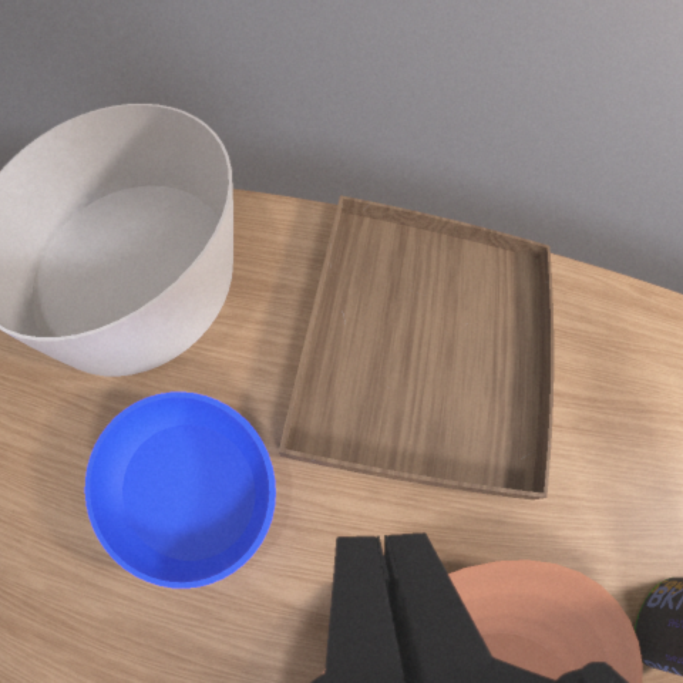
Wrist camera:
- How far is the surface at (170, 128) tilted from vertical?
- About 6°.
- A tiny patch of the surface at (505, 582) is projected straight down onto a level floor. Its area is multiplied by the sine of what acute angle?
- About 64°.
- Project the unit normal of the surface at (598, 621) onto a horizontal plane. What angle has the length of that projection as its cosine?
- About 64°.
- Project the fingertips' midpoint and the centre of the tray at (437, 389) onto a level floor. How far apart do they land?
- About 11 centimeters.
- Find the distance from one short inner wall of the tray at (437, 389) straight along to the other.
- About 14 centimeters.
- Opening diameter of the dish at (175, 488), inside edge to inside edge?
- About 8 centimeters.
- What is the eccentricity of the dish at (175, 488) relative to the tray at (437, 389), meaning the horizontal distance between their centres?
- About 14 centimeters.
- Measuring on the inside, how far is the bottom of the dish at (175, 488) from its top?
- About 2 centimeters.
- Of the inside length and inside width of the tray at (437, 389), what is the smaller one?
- About 12 centimeters.
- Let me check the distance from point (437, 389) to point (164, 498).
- About 14 centimeters.
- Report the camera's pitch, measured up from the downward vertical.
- About 23°.
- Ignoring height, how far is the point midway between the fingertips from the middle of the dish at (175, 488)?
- About 7 centimeters.
